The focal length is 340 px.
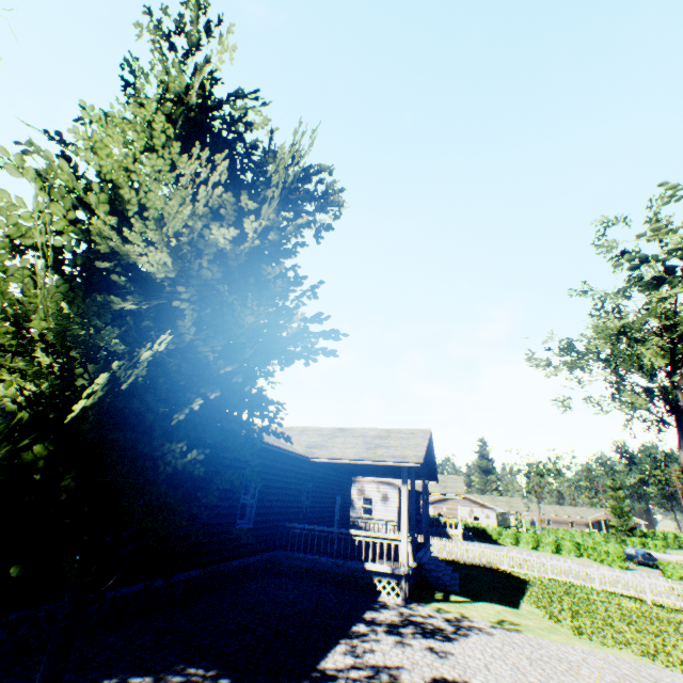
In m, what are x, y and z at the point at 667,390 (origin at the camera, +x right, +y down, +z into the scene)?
(18.96, 2.82, 19.86)

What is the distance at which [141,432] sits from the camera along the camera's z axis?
2.54 metres

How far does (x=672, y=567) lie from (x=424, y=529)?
20.4 meters

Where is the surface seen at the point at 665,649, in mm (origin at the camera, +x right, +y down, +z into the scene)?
(10766, 10234, 11352)

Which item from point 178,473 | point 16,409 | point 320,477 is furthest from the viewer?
point 320,477

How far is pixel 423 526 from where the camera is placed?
1831 centimetres

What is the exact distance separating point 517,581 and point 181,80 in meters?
24.1

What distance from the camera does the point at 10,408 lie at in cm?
226

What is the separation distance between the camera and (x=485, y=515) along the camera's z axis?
160ft

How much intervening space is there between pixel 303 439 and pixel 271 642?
987 cm

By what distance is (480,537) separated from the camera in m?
45.5

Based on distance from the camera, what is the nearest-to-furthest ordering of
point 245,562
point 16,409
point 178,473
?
point 16,409
point 178,473
point 245,562

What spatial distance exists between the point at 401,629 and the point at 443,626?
1.54m

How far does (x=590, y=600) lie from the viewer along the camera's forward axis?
1720cm

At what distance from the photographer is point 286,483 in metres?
14.2

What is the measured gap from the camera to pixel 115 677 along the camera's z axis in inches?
201

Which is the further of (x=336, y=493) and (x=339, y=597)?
(x=336, y=493)

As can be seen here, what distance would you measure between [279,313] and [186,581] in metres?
9.56

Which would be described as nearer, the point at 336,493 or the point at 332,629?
the point at 332,629

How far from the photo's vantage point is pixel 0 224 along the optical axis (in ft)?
7.04

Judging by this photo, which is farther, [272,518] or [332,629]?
[272,518]

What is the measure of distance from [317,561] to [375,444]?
4.95m

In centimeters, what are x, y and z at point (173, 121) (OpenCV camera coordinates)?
(-187, -246, 380)
